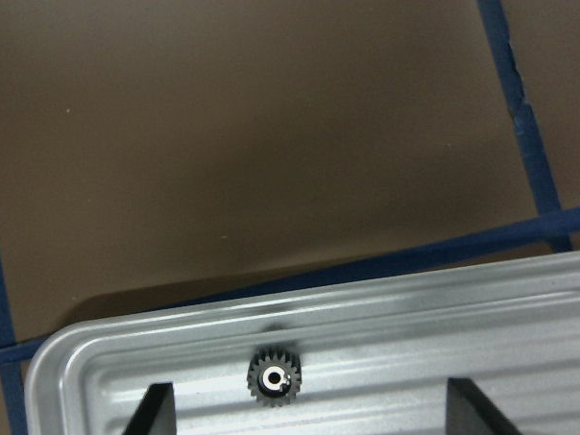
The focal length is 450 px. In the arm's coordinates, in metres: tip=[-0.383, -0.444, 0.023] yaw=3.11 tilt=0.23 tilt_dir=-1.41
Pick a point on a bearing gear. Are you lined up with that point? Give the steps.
Bearing gear: pixel (274, 374)
Going straight down, the gripper lands at: (306, 376)
Gap right in the picture ≈ -0.013 m
Gap up in the picture ≈ 0.002 m
Picture right, in the arm's axes = (cos(yaw), sin(yaw)) = (cos(3.11), sin(3.11)) = (-1.000, 0.032)
Picture up, in the arm's axes = (-sin(yaw), cos(yaw)) = (-0.032, -1.000)
Move = gap right × picture right + gap up × picture up = -0.013 × (-1.000, 0.032) + 0.002 × (-0.032, -1.000) = (0.013, -0.002) m
Goal = tip + move = (-0.383, -0.444) + (0.013, -0.002) = (-0.370, -0.446) m
Distance to move = √(0.013² + (-0.002)²) = 0.013 m
Lined up (within 0.02 m)? 0.013 < 0.02, so yes
